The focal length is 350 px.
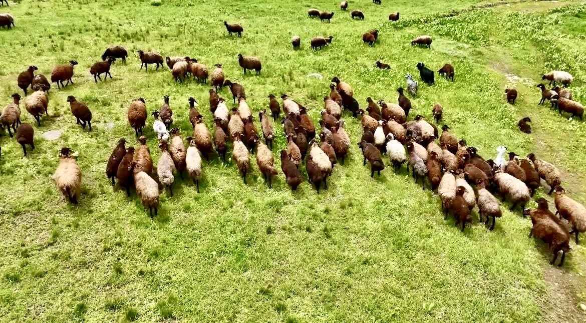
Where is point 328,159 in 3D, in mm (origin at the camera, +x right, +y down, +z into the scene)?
(1433, -60, 13898)

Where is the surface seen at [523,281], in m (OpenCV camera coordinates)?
(6.74, 3.51, 10.17)

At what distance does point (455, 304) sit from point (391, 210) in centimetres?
385

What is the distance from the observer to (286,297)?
31.3 feet

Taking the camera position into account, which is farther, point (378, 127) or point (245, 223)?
point (378, 127)

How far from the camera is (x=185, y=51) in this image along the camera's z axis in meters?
24.3

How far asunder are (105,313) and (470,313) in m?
9.57

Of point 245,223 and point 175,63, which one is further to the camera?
point 175,63

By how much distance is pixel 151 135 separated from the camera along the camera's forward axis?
15.6 metres

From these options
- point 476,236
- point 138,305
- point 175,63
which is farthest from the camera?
point 175,63

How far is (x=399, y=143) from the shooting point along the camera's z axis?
1502 centimetres

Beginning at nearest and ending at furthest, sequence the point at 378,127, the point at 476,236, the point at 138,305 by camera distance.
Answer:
the point at 138,305 < the point at 476,236 < the point at 378,127

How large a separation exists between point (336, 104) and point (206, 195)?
8.75m

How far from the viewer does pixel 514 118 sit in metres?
18.9

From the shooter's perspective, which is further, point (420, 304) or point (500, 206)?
point (500, 206)

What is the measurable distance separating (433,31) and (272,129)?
22.7 meters

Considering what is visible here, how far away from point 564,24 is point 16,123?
4302cm

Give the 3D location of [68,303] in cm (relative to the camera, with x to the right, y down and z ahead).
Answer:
(-582, 367, 899)

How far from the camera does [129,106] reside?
643 inches

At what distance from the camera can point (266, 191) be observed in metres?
13.1

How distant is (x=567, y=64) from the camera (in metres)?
24.9

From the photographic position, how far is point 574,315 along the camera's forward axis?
9383mm

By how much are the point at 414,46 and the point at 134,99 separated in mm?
21398
